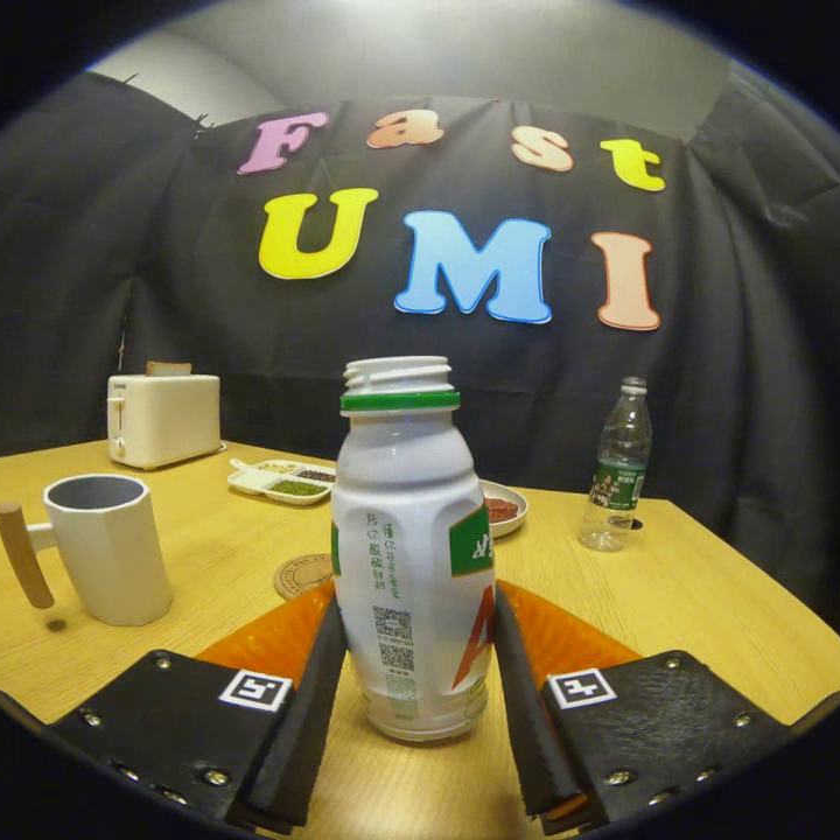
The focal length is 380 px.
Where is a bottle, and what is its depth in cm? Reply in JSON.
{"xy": [412, 548], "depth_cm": 9.9}
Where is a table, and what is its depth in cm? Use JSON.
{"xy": [694, 583], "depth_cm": 28.5}
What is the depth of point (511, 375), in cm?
77.7
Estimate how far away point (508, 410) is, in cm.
78.8
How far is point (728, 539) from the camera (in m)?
0.67
